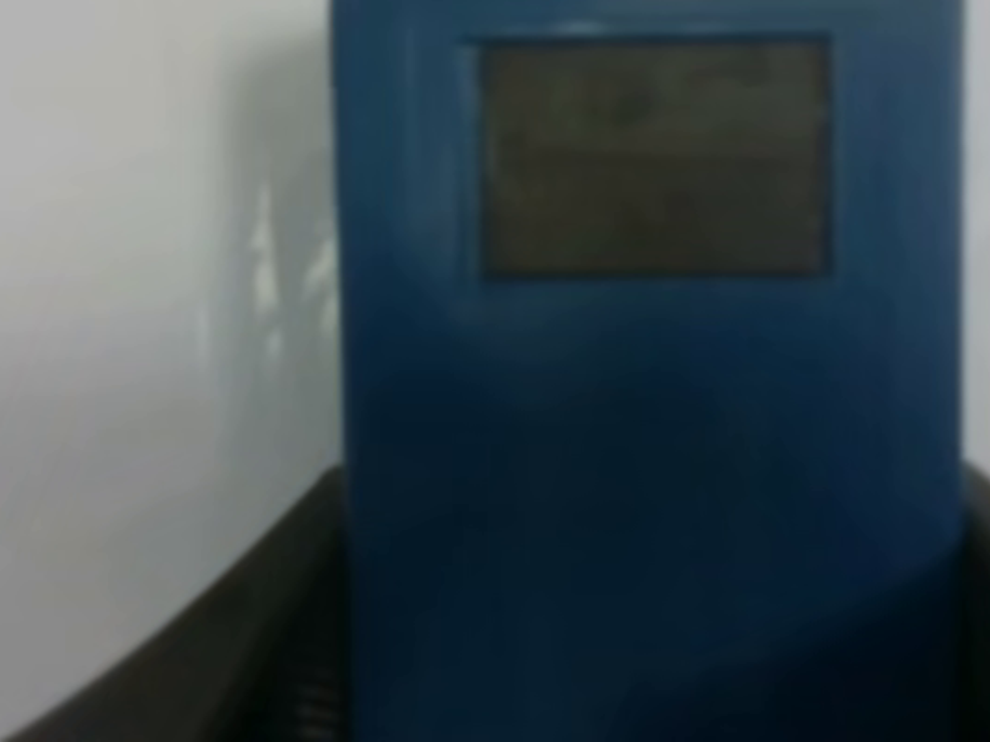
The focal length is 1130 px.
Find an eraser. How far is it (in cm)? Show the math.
Location: (646, 317)
Endpoints: (342, 338), (958, 336)
Size in pixels = √((958 − 342)² + (338 − 336)²) = 616 px
Physical size ≈ 5.2 cm
Distance from the camera = focal length × physical size / size in pixels = 1130 × 5.2 / 616 = 9.5 cm
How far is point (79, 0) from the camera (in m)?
0.143
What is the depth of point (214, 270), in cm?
14.3
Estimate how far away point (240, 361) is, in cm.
14.4
